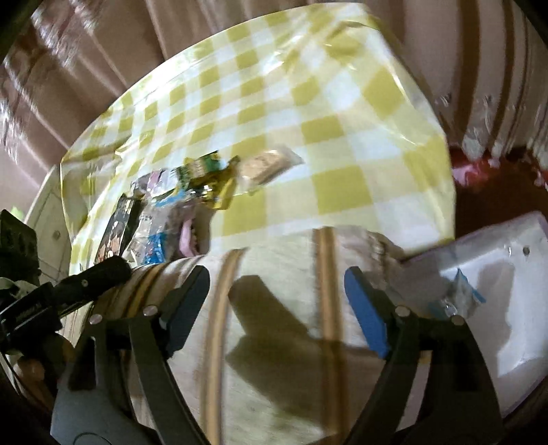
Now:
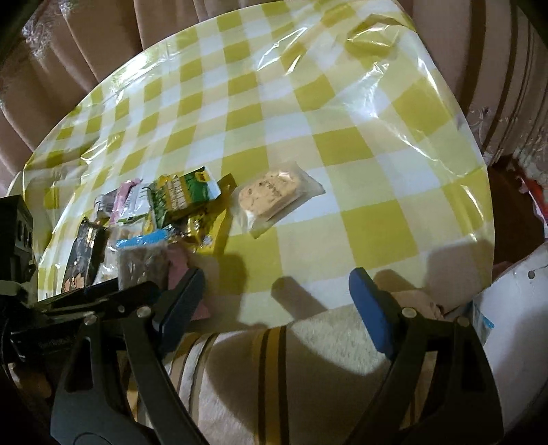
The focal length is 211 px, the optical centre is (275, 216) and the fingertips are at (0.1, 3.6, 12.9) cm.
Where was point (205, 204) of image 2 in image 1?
[217, 173]
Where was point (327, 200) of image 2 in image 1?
[303, 167]
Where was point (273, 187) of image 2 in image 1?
[265, 159]
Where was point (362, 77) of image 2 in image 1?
[339, 74]
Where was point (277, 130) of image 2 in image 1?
[274, 122]
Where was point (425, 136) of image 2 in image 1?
[389, 115]
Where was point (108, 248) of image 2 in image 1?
[142, 217]
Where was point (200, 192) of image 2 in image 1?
[213, 165]
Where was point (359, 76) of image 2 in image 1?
[337, 74]
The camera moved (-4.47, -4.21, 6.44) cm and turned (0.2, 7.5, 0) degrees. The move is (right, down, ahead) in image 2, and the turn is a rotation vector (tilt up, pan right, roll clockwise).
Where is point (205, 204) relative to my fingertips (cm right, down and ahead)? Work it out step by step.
Match in image 1: (217, 173)
Lens distortion: small
With the camera's turn undone = (217, 173) rotated by (-0.2, -7.5, 0) degrees = (186, 172)
Shift in y = 172 - 204 = -32 px
Pixels from centre = 172 - 216 = -44 px
Depth = (focal length * move down - pixels from centre * move ahead) / shift = (211 * (-4.21) - (-44) * 6.44) / (-32) = (-888.31 - (-283.36)) / (-32) = -604.95 / (-32) = 18.9 cm
Right of the camera ≈ -6.6 cm
Down from the camera ≈ -1.1 cm
Offset = (right, down, depth) - fingertips = (-6.6, -1.1, 18.9) - (0.1, 3.6, 12.9) = (-6.7, -4.7, 6.0) cm
Would closing now pinch that exact spot? no
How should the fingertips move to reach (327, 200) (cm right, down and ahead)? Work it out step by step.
Match in image 1: (303, 167)
Lens distortion: small
With the camera's turn undone = (303, 167) rotated by (-0.2, -7.5, 0) degrees = (275, 168)
Shift in x = 275 - 327 = -52 px
Pixels from centre = 275 - 275 = 0 px
Depth = (focal length * move right - pixels from centre * move ahead) / shift = (211 * (-4.47) - 0 * 6.44) / (-52) = (-943.17 - 0) / (-52) = -943.17 / (-52) = 18.1 cm
Right of the camera = (x - centre x) * depth / focal length = (327 - 275) * 18.1 / 211 = 4.5 cm
Down from the camera = (y - centre y) * depth / focal length = (200 - 216) * 18.1 / 211 = -1.4 cm
Offset = (right, down, depth) - fingertips = (4.5, -1.4, 18.1) - (0.1, 3.6, 12.9) = (4.4, -5.0, 5.2) cm
Would closing now pinch that exact spot? no
